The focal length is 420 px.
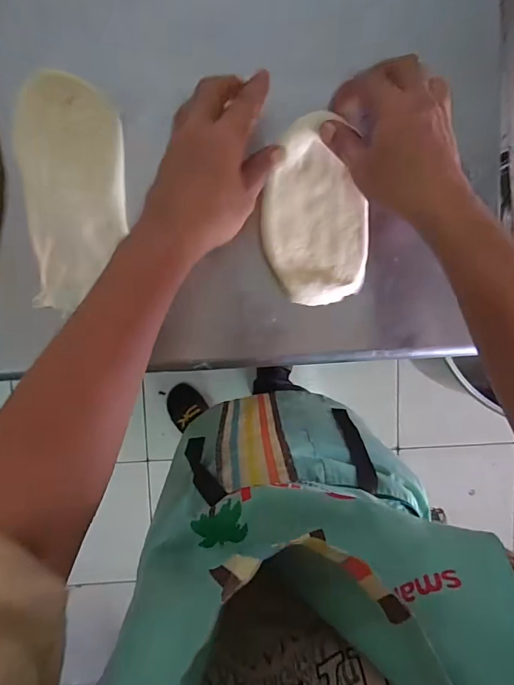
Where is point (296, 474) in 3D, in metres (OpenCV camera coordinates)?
(0.043, 0.144, 0.455)

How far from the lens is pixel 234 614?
24.4 cm

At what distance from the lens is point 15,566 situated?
0.202 m

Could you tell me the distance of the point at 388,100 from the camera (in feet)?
0.965

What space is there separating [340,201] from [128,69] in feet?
1.069

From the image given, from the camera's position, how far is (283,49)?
530 mm

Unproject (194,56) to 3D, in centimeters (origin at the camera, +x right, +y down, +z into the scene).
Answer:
(-7.8, -35.8, 52.1)

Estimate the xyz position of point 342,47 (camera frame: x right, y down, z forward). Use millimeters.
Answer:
(107, -367, 519)

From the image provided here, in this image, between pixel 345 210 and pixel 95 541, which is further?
pixel 95 541

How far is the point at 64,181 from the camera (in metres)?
0.360

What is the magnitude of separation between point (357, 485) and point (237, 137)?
355 mm

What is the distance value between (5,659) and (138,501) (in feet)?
3.306

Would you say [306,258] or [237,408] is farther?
[237,408]

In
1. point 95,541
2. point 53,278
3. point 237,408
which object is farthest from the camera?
point 95,541

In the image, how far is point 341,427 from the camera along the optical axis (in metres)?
0.589

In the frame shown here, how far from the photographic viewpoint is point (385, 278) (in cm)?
53.9

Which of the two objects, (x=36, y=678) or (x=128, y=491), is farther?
(x=128, y=491)

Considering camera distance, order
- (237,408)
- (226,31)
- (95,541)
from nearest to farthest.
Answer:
(226,31)
(237,408)
(95,541)

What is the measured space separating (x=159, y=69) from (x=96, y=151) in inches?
9.16

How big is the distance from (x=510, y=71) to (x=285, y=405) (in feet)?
1.978

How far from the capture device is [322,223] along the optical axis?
0.378 metres

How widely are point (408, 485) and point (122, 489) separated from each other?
0.842 m

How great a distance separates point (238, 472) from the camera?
48.0 cm
